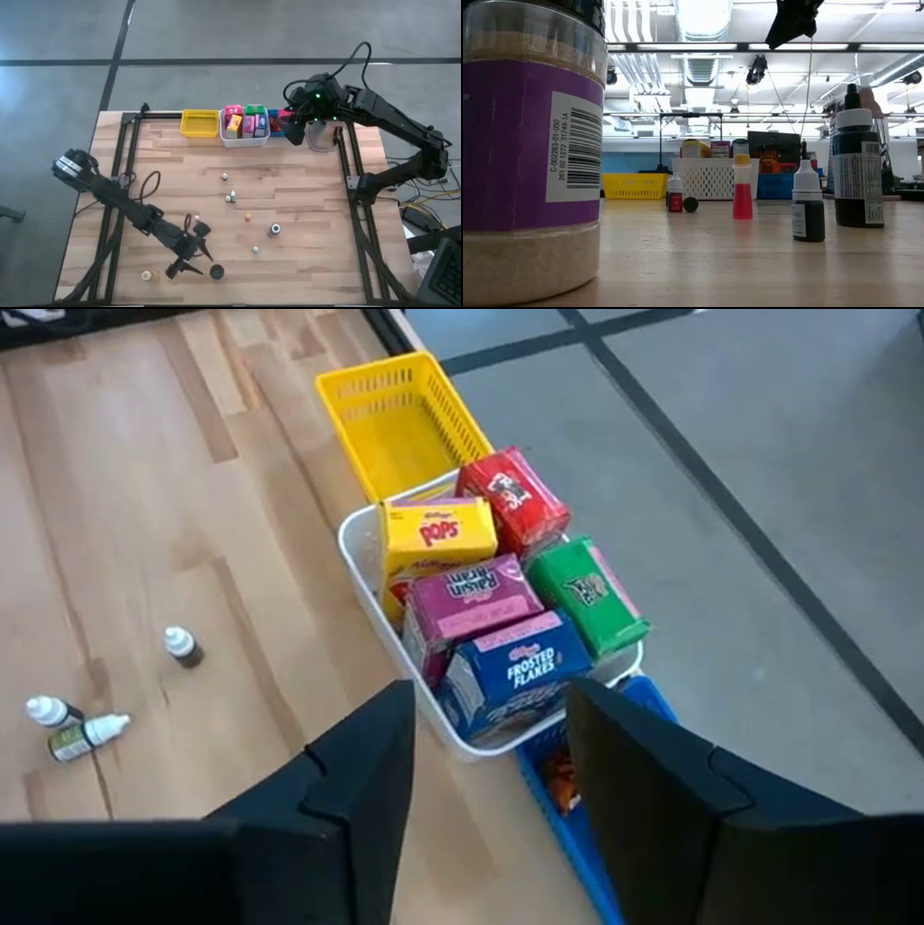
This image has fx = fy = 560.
Figure out whether the blue bin at (591, 806) lies left or right of the hand.

Right

